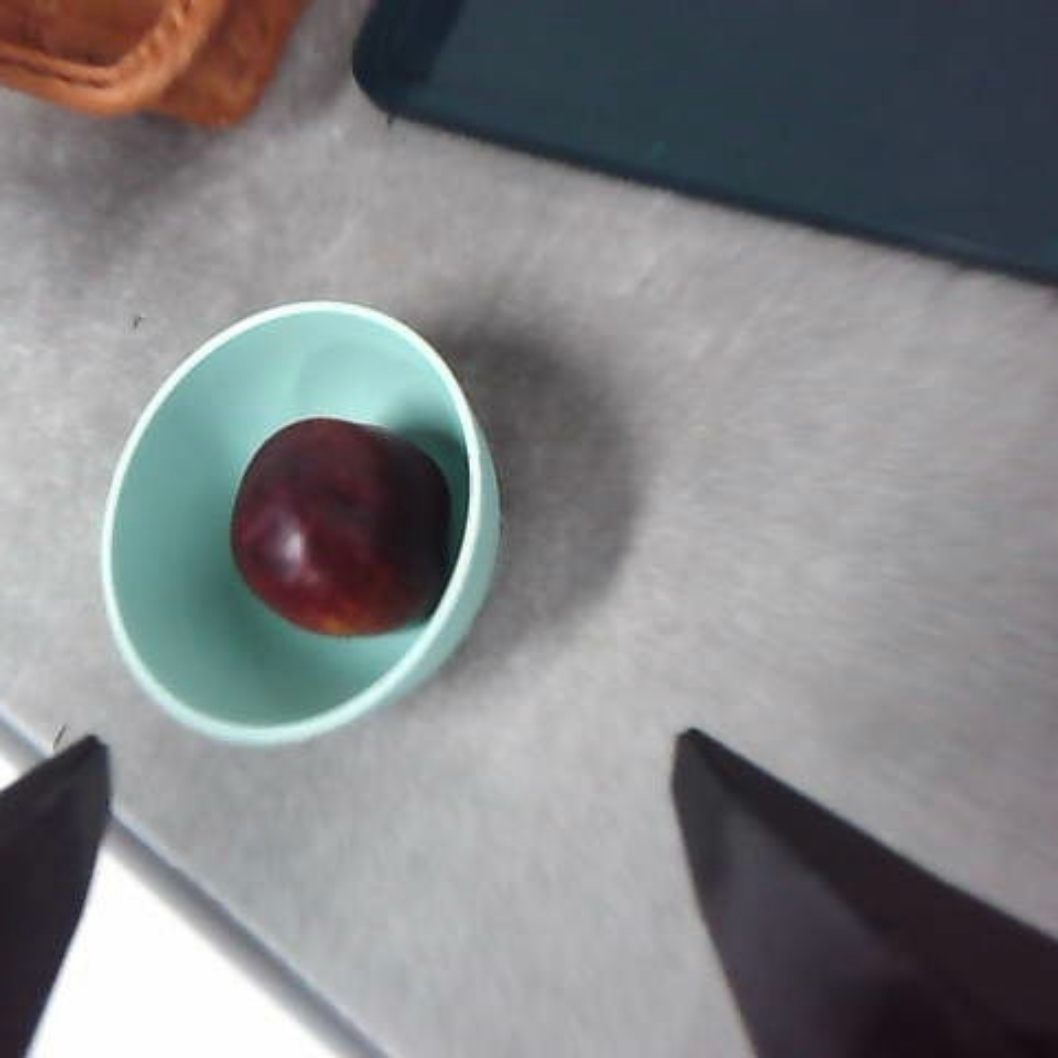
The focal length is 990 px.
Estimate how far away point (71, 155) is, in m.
0.428
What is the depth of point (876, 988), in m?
0.079
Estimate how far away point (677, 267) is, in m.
0.288
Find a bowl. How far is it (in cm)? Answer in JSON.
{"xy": [159, 609], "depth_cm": 28.8}
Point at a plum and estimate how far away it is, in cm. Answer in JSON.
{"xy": [338, 525], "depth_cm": 25.2}
